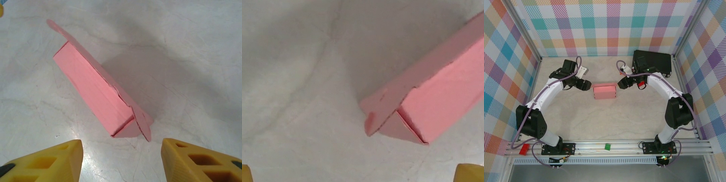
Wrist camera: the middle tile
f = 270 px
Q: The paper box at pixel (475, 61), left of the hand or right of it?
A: The answer is right.
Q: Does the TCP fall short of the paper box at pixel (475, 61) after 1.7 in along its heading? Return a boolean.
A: true
